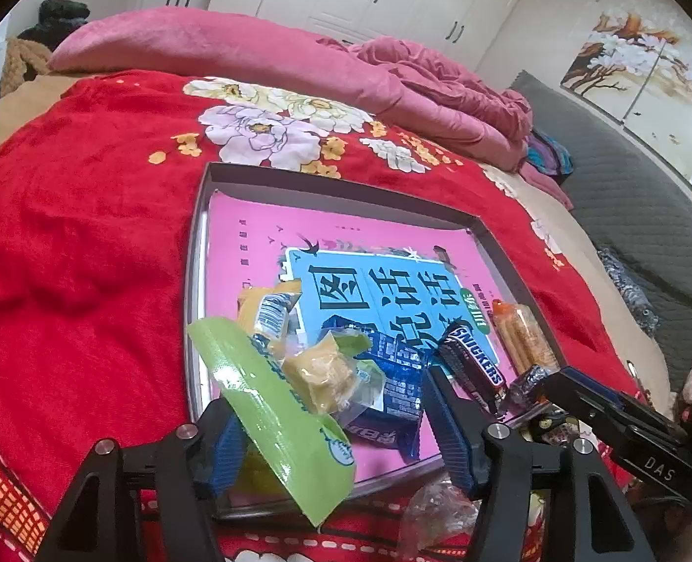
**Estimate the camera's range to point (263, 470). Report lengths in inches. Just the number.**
4

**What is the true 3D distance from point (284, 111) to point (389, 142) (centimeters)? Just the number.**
17

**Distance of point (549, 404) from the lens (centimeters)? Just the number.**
18

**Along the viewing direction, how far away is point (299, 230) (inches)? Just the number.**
9

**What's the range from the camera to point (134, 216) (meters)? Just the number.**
0.17

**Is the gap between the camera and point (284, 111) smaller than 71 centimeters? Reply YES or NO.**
YES

